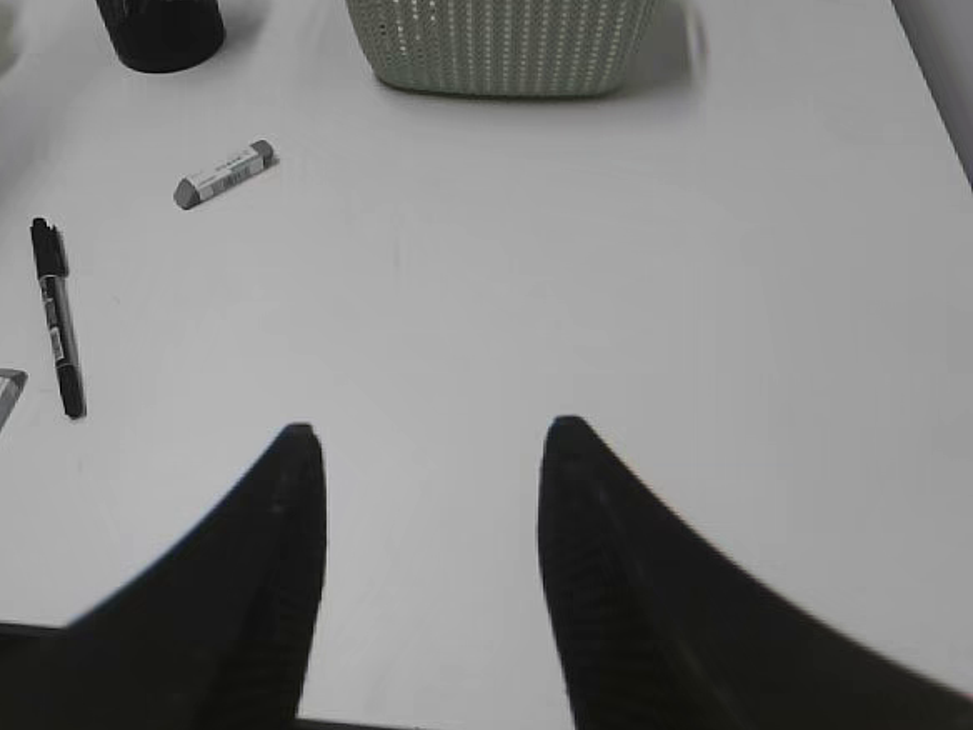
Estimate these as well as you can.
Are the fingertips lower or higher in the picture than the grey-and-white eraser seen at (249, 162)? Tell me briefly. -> In the picture, the fingertips appear lower than the grey-and-white eraser seen at (249, 162).
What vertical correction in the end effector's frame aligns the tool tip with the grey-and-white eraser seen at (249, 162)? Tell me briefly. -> The gripper should go 1.8in down.
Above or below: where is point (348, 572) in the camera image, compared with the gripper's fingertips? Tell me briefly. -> In the camera image, point (348, 572) is below the gripper's fingertips.
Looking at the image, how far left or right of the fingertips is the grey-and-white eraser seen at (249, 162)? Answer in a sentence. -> The off-center distance of the grey-and-white eraser seen at (249, 162) from the gripper centerline is 4.1in to the left.
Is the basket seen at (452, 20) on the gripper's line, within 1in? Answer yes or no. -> no
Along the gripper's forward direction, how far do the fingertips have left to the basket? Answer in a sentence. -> The forward distance from the fingertips along the gripper's axis to the basket is 16.6in.
